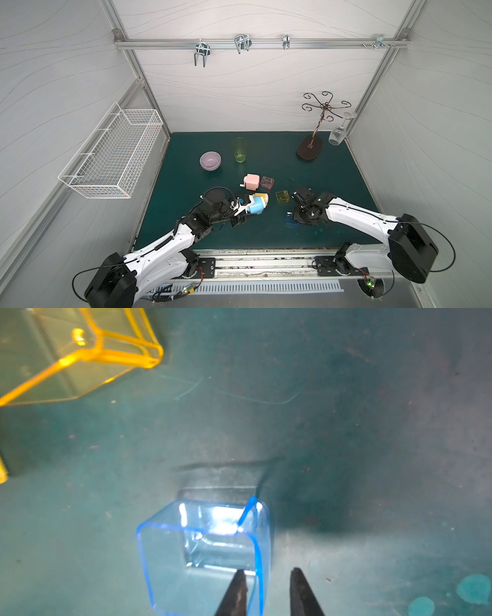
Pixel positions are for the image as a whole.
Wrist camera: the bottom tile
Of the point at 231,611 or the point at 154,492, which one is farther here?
the point at 154,492

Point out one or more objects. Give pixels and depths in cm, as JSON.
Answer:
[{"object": "blue tray", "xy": [197, 557], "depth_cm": 13.0}]

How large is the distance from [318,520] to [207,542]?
0.210 ft

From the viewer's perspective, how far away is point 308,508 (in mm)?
109

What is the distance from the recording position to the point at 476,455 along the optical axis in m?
0.086

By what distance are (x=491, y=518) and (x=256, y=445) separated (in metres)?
0.117

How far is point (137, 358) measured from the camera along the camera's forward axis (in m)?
0.094

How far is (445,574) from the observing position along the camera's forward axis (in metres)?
0.103

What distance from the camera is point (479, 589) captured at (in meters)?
0.101

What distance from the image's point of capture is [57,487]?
13.9 cm

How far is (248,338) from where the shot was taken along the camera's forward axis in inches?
3.68

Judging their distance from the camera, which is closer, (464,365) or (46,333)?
(464,365)

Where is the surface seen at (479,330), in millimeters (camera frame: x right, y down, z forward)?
(91, -48, 74)

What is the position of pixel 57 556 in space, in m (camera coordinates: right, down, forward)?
(-0.126, 0.059, 0.156)

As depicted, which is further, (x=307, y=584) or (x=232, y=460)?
(x=232, y=460)

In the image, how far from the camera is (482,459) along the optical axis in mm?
85

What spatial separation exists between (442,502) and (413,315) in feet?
0.260

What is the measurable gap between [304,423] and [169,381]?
2.66 inches
